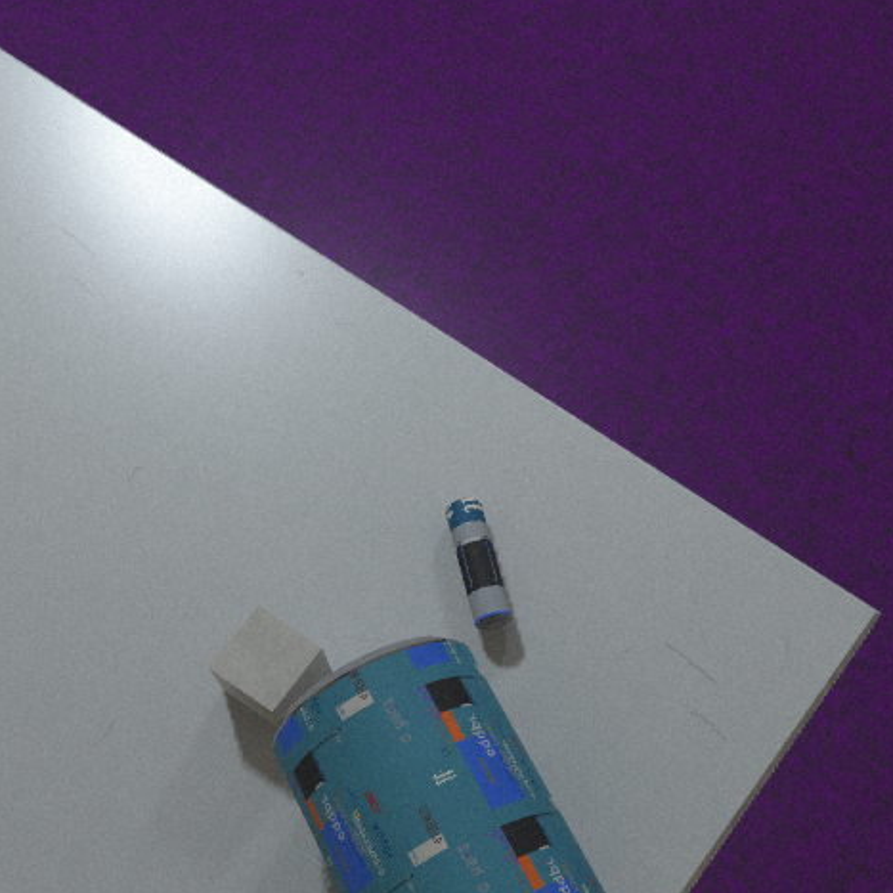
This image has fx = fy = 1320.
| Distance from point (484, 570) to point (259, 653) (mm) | 88 |
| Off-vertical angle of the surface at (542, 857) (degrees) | 53 |
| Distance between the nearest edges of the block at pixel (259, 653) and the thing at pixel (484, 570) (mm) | 56 |
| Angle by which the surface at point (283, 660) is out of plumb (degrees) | 90 |
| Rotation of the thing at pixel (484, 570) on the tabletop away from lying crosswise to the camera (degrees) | 77 |
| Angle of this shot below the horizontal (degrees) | 61 |
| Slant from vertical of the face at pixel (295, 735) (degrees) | 41 |
